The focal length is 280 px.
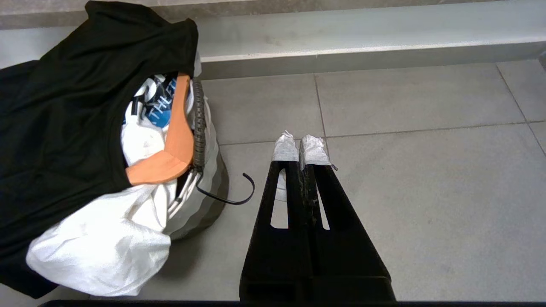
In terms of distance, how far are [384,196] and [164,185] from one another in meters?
0.550

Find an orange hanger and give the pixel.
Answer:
(177, 141)

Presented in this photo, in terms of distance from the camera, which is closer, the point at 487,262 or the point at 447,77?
the point at 487,262

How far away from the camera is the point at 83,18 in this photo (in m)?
0.639

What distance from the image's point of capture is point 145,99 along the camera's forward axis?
1.281 feet

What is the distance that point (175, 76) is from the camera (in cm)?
42.6

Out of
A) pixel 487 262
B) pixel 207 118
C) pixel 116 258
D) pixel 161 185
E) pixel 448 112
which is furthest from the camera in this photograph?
pixel 448 112

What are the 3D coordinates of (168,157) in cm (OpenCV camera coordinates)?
(-14.2, 1.1, 36.5)

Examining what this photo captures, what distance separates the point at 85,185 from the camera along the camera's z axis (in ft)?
1.111

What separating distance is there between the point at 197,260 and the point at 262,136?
363mm

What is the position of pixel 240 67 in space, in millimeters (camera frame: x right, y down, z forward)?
(-108, -247, 839)

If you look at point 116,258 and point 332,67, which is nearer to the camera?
point 116,258

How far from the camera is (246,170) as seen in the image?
0.749 m

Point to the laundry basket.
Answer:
(211, 187)

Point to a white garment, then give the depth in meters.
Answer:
(106, 242), 0.308 meters

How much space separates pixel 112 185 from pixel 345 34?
691 millimetres

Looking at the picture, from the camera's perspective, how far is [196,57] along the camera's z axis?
0.459 metres

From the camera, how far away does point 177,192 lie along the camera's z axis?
37.6 centimetres

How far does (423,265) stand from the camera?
2.095 feet

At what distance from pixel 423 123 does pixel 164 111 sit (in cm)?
70.6
